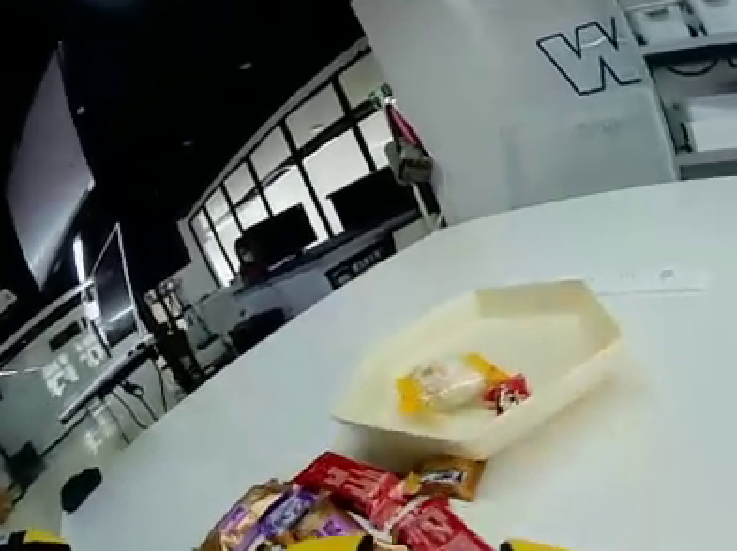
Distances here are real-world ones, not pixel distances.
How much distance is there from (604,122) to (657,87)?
1524 millimetres

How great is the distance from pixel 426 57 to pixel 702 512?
2.737 m

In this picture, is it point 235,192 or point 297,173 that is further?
point 235,192

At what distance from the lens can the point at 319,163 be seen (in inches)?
163.81

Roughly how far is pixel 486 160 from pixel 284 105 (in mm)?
2709

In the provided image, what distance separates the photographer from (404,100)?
8.398 feet

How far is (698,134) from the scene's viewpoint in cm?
124.2

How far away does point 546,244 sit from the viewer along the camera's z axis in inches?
22.26

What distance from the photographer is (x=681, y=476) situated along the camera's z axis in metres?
0.116

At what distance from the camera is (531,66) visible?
2117 mm

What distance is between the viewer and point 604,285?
1.115 ft

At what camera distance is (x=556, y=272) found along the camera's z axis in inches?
17.04

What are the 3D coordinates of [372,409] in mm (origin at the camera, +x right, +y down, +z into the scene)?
(2, 95, 271)

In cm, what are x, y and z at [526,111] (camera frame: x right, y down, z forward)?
(89.7, -105.1, 214.3)

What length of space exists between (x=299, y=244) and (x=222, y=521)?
3031 mm

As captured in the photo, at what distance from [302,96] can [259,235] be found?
179.4 centimetres

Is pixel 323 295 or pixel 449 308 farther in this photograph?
pixel 323 295

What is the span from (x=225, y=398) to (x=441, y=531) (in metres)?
0.460

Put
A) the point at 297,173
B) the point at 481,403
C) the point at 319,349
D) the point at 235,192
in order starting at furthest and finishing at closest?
1. the point at 235,192
2. the point at 297,173
3. the point at 319,349
4. the point at 481,403

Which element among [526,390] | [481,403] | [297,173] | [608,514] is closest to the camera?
[608,514]

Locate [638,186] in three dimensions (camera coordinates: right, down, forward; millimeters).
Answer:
(621, -249, 771)

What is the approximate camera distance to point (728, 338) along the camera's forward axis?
0.588 ft
